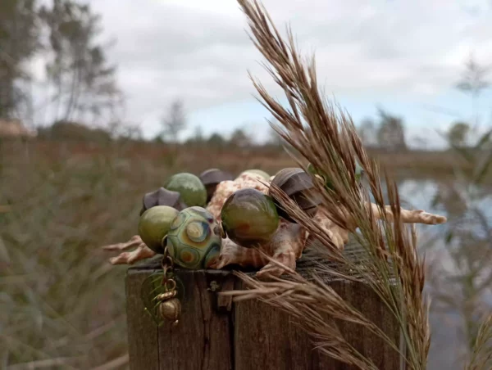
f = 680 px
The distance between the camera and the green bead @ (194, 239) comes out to 194 mm.
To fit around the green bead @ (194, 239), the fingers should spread 18 mm.
